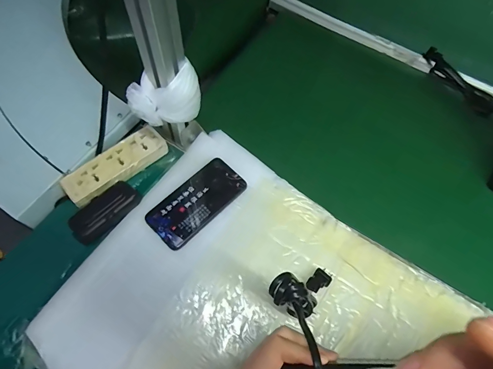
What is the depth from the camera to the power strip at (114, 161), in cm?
53.4
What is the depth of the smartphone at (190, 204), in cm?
51.8
